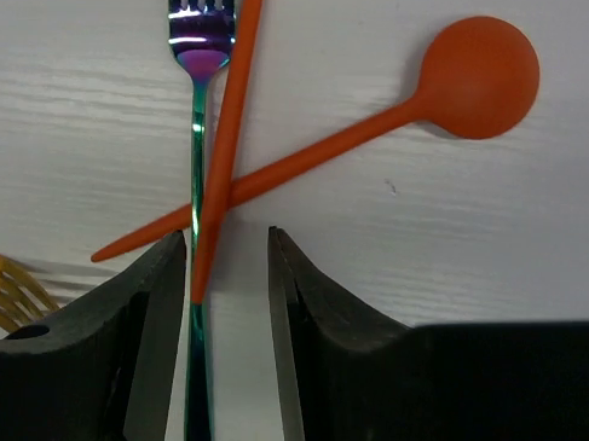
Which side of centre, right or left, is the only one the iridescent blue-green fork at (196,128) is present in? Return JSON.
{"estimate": "left"}
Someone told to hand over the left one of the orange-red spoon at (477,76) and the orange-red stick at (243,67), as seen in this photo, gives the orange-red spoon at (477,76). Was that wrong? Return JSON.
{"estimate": "yes"}
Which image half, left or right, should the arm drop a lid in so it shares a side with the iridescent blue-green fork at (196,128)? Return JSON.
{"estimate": "left"}
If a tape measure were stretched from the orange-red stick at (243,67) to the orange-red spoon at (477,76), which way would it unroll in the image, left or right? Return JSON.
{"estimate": "right"}
